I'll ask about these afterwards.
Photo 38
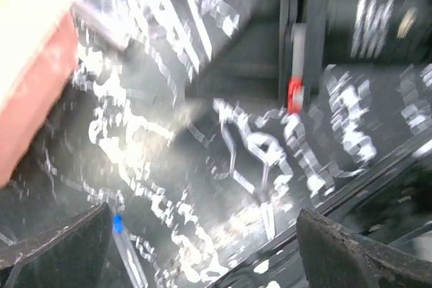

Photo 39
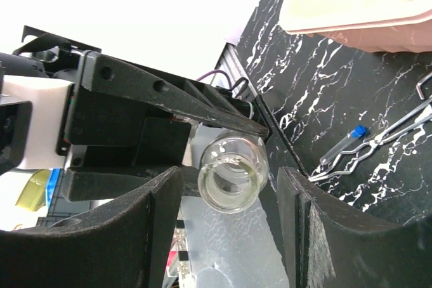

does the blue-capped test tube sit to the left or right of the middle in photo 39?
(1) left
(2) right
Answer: (2) right
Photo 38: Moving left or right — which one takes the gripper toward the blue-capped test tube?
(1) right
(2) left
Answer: (2) left
